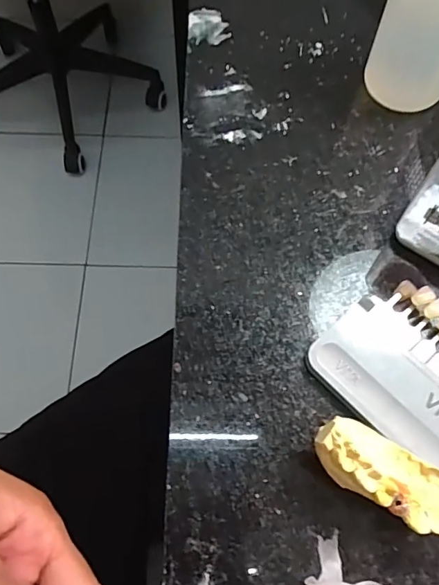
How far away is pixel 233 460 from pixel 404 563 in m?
0.08

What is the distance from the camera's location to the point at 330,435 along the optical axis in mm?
165

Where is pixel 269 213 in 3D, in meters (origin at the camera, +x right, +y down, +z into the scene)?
(0.026, -0.039, 0.245)

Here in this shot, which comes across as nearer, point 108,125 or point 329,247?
point 329,247

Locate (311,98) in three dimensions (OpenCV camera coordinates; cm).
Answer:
(5.3, -11.0, 28.3)

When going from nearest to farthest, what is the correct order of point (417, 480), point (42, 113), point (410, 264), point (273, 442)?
point (417, 480) → point (273, 442) → point (410, 264) → point (42, 113)

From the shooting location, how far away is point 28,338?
4.011 ft

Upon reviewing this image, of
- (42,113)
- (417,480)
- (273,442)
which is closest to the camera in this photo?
(417,480)

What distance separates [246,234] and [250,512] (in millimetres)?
132

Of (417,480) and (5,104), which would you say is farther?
(5,104)

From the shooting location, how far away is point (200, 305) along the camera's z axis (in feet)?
0.72

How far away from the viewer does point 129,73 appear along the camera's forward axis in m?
1.28

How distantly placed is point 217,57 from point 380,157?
0.12 meters

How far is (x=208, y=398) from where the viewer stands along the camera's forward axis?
0.20 m

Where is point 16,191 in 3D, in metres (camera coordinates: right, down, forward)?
(-0.550, -0.268, 1.302)

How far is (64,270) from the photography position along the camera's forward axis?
3.705ft

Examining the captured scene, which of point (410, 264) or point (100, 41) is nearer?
point (410, 264)

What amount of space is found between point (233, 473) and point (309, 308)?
8.4 cm

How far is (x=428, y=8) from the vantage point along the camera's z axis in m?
0.24

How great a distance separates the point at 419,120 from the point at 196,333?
184 mm

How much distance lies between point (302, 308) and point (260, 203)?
0.205 ft

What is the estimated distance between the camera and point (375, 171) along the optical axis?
0.26 m

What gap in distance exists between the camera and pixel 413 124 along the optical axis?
27.6 centimetres
